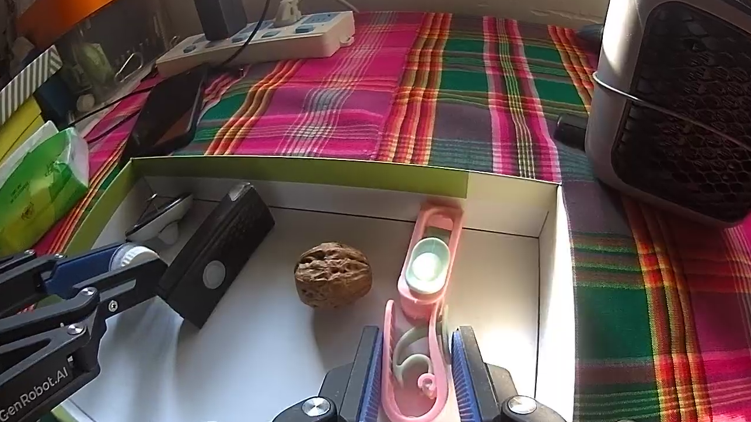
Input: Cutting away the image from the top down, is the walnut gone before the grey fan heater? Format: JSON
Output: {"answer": "no"}
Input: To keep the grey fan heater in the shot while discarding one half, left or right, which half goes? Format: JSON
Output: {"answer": "left"}
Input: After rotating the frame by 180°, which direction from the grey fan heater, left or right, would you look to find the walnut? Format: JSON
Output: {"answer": "right"}
